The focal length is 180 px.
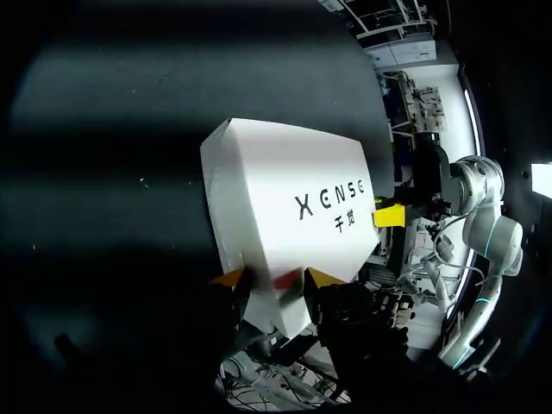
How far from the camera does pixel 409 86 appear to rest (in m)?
2.770

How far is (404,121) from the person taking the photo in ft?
10.345

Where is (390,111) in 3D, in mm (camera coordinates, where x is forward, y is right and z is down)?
(3255, 2617, -2107)

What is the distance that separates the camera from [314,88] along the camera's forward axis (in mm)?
213

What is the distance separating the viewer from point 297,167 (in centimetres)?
11.6

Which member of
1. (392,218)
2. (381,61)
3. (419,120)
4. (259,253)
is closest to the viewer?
(259,253)

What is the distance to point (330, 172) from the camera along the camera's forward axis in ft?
0.472

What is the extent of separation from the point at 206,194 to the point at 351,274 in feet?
0.475

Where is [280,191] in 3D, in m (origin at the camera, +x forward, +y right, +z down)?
(0.104, 0.002, -0.006)

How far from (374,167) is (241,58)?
1.245ft

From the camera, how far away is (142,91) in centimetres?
8.1

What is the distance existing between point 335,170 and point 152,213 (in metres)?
0.143

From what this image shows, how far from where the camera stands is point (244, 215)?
96mm

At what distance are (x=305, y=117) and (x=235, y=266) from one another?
6.98 inches

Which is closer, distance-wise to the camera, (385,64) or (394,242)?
(394,242)

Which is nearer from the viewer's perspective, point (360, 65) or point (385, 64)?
point (360, 65)

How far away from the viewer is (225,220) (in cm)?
10.8

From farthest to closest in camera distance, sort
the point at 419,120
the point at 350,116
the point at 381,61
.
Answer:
the point at 419,120 > the point at 381,61 > the point at 350,116

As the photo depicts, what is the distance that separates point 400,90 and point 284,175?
15.615 feet

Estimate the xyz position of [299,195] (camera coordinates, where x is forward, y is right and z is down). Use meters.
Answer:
(0.114, 0.014, -0.004)

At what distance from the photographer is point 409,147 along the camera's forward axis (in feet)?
10.635

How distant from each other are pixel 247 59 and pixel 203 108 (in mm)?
77

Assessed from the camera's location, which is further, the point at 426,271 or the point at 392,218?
the point at 426,271
